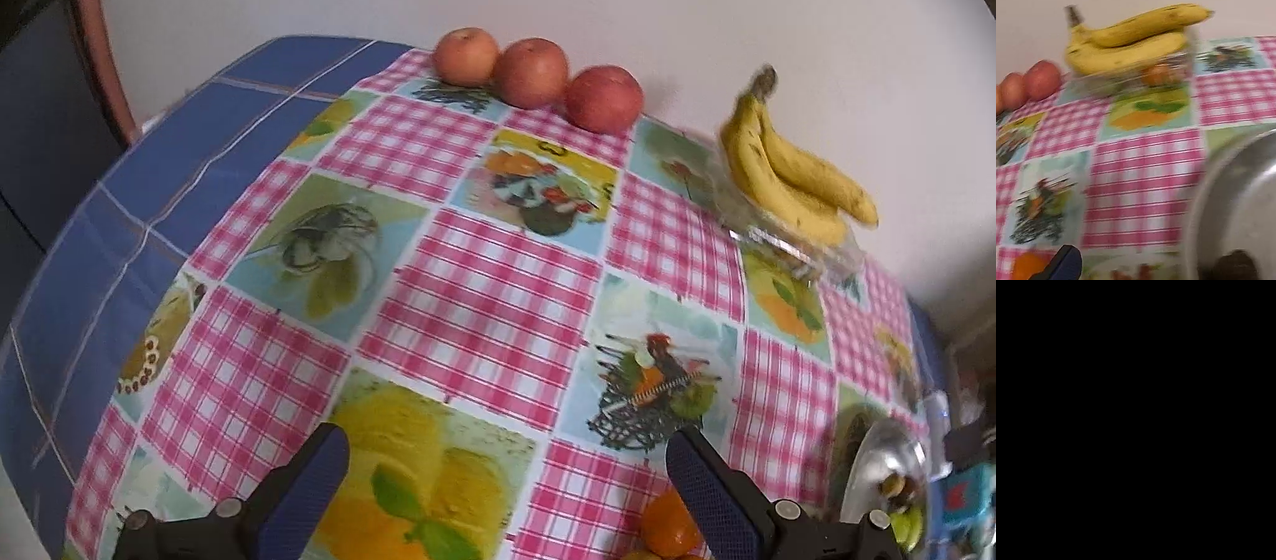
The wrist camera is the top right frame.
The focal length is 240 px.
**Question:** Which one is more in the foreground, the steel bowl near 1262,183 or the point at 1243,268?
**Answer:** Should be the point at 1243,268.

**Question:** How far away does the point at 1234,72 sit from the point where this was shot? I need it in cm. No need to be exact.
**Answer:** About 33 cm from the camera.

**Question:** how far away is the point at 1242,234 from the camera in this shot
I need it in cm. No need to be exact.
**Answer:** Roughly 17 cm.

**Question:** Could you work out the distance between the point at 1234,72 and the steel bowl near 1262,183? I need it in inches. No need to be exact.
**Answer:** 8 in

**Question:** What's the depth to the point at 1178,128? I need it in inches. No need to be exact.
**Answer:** The point at 1178,128 sits about 10 in away.

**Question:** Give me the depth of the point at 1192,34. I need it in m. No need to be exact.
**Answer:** I'd say 0.33 m.

